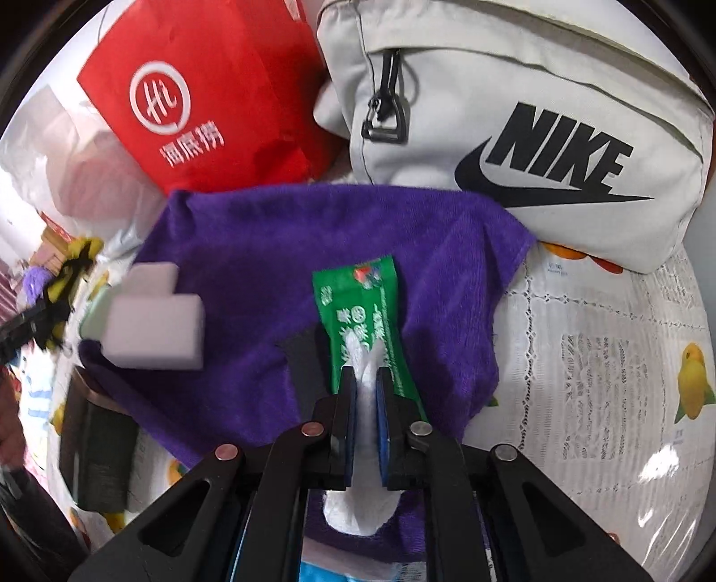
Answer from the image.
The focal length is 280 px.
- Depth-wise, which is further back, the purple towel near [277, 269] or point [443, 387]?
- The purple towel near [277, 269].
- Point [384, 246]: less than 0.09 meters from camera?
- No.
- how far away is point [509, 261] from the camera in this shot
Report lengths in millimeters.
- About 139 millimeters.
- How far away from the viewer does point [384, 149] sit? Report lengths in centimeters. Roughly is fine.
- About 16 centimeters.
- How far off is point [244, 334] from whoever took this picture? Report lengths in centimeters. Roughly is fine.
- About 18 centimeters.
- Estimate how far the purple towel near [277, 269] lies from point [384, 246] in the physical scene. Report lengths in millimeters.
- About 83 millimeters.
